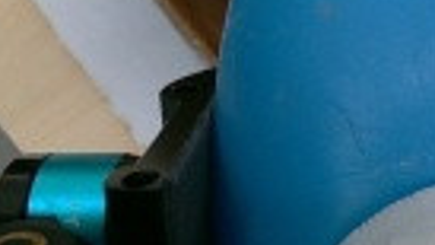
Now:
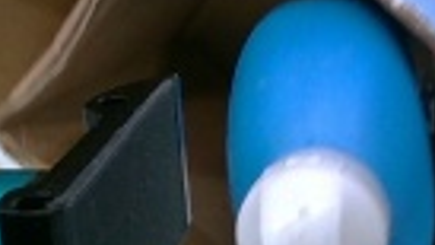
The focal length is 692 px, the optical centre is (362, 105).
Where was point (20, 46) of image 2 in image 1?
out of view
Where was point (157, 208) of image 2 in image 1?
on the gripper
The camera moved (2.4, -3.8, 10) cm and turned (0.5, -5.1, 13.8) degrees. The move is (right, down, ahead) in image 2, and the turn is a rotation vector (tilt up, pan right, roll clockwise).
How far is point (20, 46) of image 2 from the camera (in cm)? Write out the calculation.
Match in image 1: out of view, so can't triangulate
Depth by eye ≈ 22.5 cm
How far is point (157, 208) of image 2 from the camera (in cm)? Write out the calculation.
Match in image 1: it moves with the camera, so can't triangulate
Depth by eye ≈ 9.4 cm
